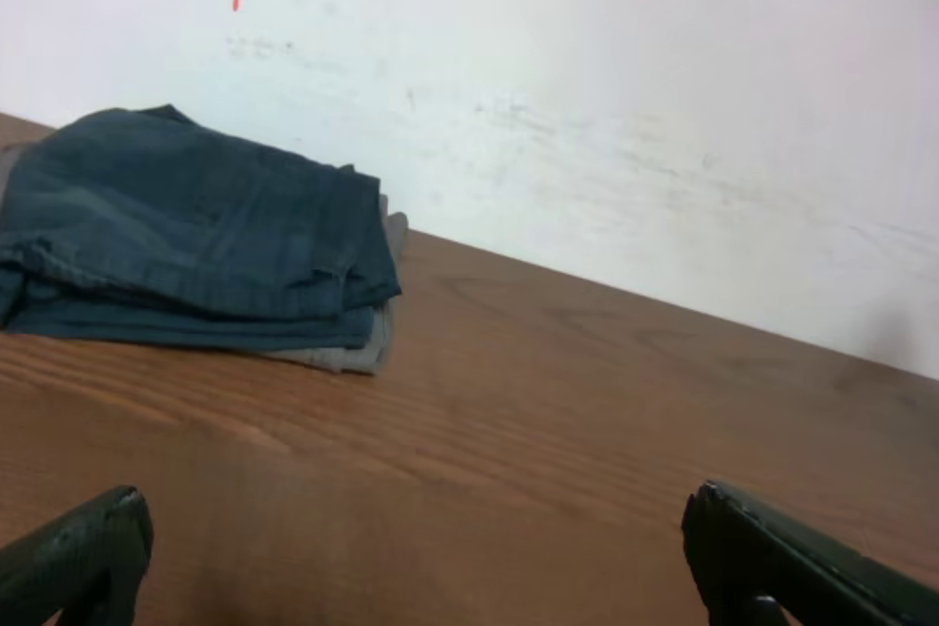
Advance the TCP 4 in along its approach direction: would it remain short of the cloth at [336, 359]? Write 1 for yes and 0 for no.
1
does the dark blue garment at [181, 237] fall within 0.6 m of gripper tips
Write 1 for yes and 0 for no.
1
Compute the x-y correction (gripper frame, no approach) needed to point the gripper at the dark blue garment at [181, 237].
Move 6.4 in to the left and 1.9 in down.
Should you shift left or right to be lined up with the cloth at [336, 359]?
The answer is left.
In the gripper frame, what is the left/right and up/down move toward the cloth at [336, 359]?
In gripper coordinates, pointing the fingers straight at the cloth at [336, 359] calls for a shift of 2.2 in to the left and 4.7 in down.
